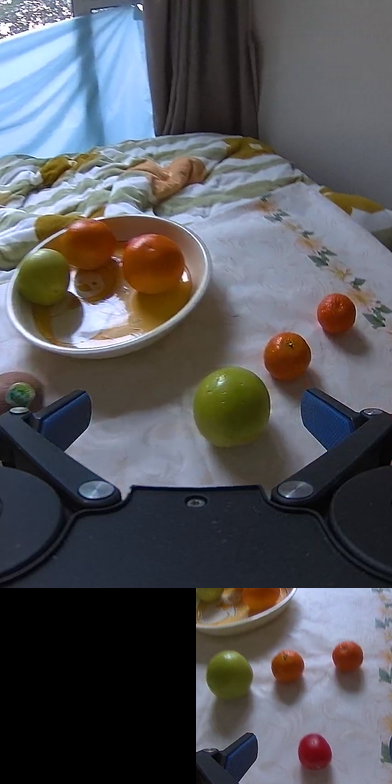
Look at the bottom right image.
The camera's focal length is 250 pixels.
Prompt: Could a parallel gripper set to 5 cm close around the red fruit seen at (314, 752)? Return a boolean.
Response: True

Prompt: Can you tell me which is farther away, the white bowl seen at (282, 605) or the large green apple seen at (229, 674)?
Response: The white bowl.

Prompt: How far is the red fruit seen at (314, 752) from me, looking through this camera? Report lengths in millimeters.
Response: 208 mm.

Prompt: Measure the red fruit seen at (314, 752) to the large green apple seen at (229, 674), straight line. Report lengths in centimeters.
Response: 11.6 cm.

